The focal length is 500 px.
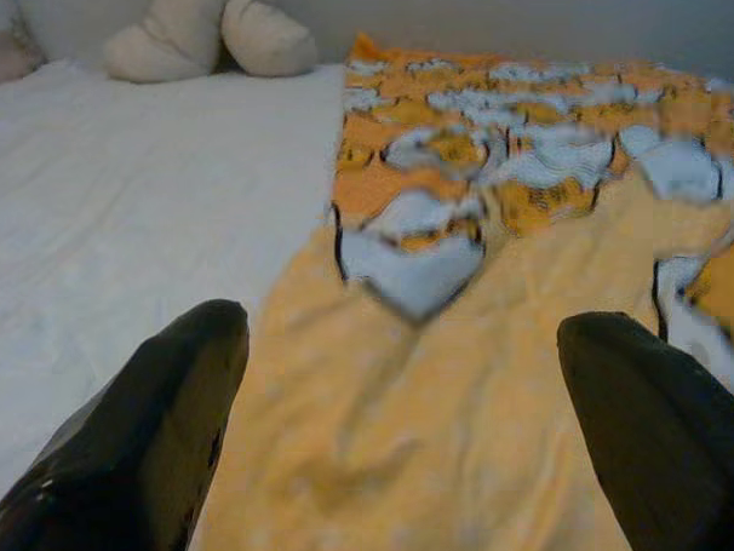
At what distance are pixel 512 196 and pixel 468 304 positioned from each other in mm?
210

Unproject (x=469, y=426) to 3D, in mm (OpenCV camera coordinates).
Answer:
(54, 81, 260)

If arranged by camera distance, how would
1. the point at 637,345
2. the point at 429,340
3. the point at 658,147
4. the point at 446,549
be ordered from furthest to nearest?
1. the point at 658,147
2. the point at 429,340
3. the point at 446,549
4. the point at 637,345

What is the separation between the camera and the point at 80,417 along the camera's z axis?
0.064 m

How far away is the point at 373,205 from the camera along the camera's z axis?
1.668 feet

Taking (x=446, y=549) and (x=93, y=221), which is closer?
(x=446, y=549)

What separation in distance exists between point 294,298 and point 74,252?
0.277 metres

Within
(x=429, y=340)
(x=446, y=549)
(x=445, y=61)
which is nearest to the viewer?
(x=446, y=549)

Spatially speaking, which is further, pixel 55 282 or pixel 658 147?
pixel 658 147

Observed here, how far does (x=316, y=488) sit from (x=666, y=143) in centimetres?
65.7

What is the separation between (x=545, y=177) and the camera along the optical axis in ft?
1.838

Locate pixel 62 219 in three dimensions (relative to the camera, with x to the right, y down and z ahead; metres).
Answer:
(-0.323, -0.059, 0.518)

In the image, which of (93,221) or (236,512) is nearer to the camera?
(236,512)

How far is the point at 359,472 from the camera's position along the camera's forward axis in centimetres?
24.0

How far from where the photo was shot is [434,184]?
0.536m

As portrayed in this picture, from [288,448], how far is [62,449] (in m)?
0.201

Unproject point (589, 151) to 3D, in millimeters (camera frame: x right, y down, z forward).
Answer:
(287, -159, 632)

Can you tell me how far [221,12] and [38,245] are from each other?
2.763 feet

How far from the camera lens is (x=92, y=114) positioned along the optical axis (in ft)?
2.842

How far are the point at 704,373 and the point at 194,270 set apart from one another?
0.412m

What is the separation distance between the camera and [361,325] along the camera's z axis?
294mm

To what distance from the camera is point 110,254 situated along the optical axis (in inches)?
17.85

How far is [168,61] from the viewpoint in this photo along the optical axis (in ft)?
3.582
